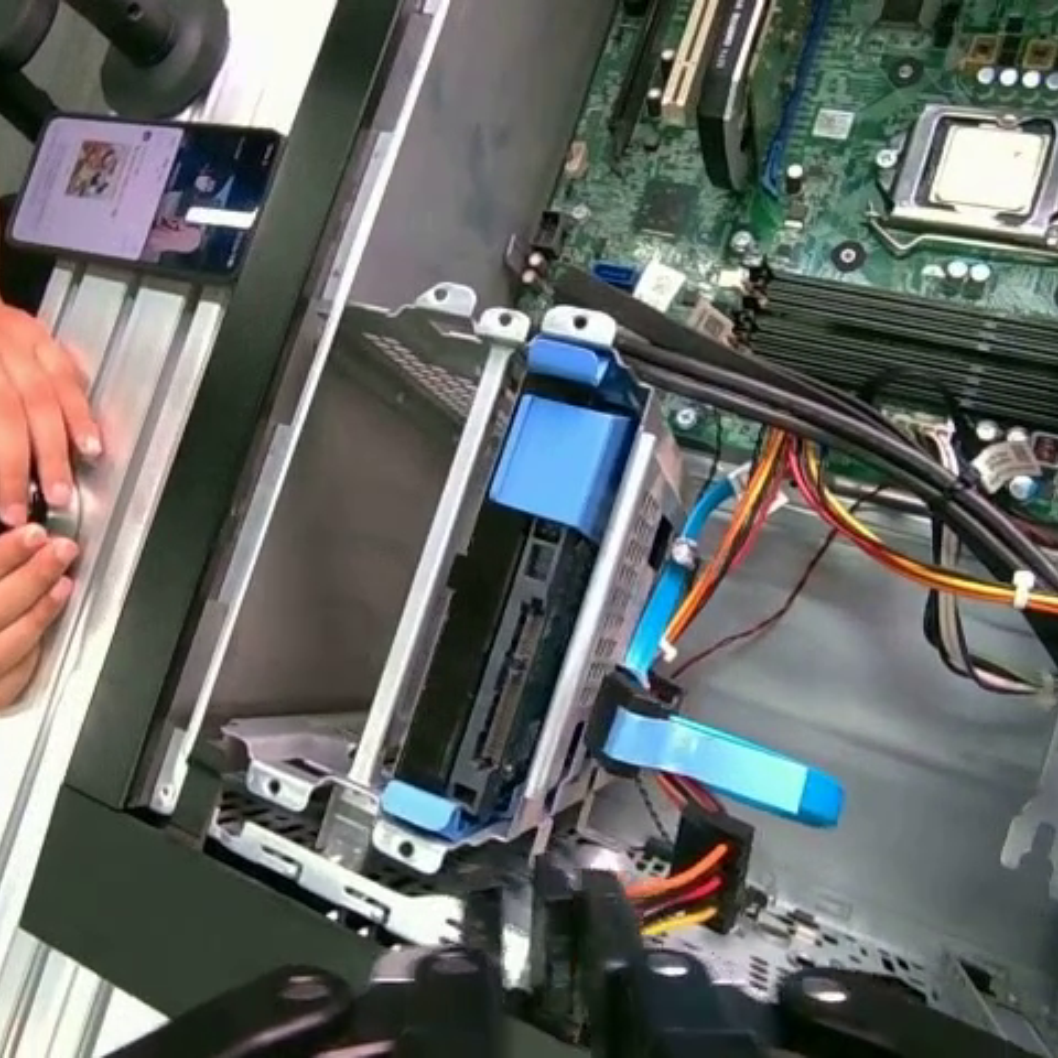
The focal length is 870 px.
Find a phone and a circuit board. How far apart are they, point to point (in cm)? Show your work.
Phone: pixel (159, 197), depth ≈ 44.0 cm
Circuit board: pixel (640, 208), depth ≈ 35.0 cm
Gap in the image plane ≈ 23.1 cm
Depth gap = 44.0 − 35.0 = 9.0 cm
Distance = √(gap in the image plane² + depth gap²) = √(23.1² + 9.0²) = 24.8 cm
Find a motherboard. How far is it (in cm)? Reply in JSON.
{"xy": [929, 197], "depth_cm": 31.2}
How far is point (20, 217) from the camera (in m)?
0.471
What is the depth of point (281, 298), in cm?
20.7
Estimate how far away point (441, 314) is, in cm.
21.3
